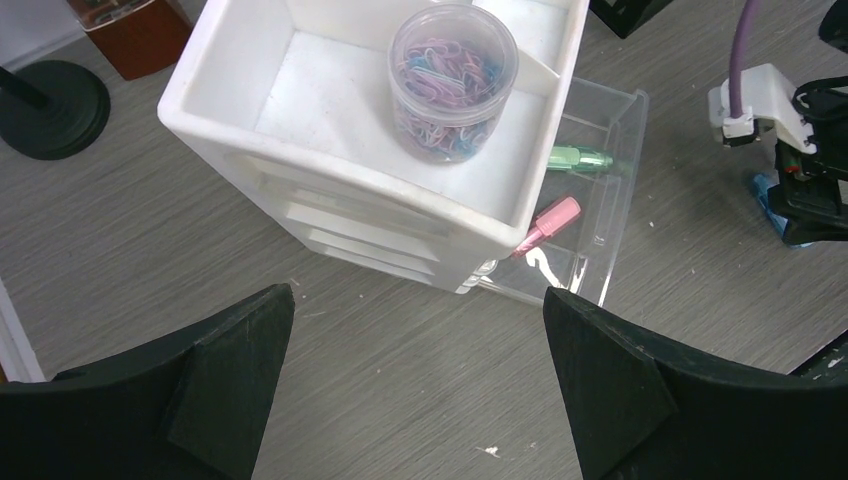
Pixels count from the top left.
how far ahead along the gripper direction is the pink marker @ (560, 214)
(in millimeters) 209 millimeters
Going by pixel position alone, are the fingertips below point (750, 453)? no
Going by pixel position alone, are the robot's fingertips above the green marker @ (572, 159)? no
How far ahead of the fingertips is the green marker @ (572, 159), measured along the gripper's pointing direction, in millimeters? 262 millimeters
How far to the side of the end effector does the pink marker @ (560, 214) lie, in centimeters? 13.7 centimeters to the right
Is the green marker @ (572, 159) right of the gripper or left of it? right
